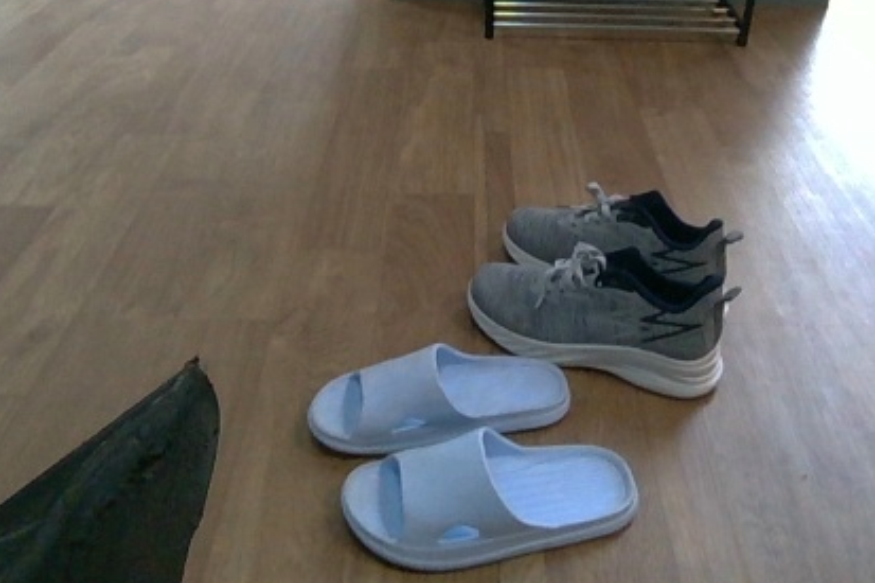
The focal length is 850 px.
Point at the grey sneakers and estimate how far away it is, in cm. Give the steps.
Pixel: (600, 304)
Endpoints: (477, 274), (720, 341)
Size in pixels = √((720 - 477)² + (341 - 274)²) = 252 px
True size ≈ 23.3 cm
Depth = focal length × true size / size in pixels = 850 × 23.3 / 252 = 78.6 cm
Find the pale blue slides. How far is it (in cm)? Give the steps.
Pixel: (437, 397)
Endpoints: (308, 416), (561, 374)
Size in pixels = √((561 - 308)² + (416 - 374)²) = 256 px
True size ≈ 21.9 cm
Depth = focal length × true size / size in pixels = 850 × 21.9 / 256 = 72.7 cm
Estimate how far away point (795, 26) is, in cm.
160.3
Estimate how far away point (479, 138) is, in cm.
117.8
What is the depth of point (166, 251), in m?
0.932
